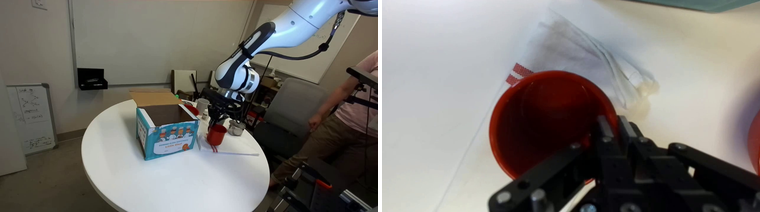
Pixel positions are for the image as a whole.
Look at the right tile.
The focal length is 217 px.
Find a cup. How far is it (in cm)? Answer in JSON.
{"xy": [555, 97], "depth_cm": 21.3}
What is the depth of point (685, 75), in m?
0.250
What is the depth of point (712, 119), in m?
0.261
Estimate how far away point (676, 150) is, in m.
0.119
